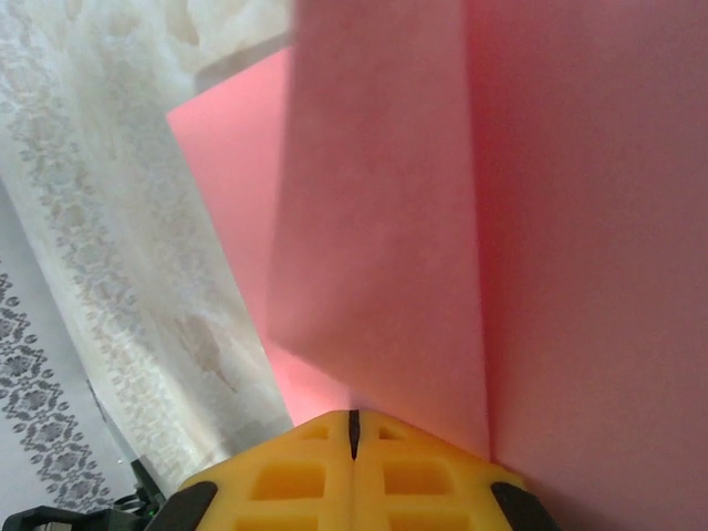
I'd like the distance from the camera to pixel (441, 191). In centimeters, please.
6.3 centimetres
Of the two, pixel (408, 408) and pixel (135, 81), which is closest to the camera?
pixel (408, 408)
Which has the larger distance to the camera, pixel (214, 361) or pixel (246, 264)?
pixel (214, 361)
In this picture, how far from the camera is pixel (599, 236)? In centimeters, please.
4.6 centimetres
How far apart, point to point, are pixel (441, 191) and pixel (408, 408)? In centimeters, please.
4.3 centimetres
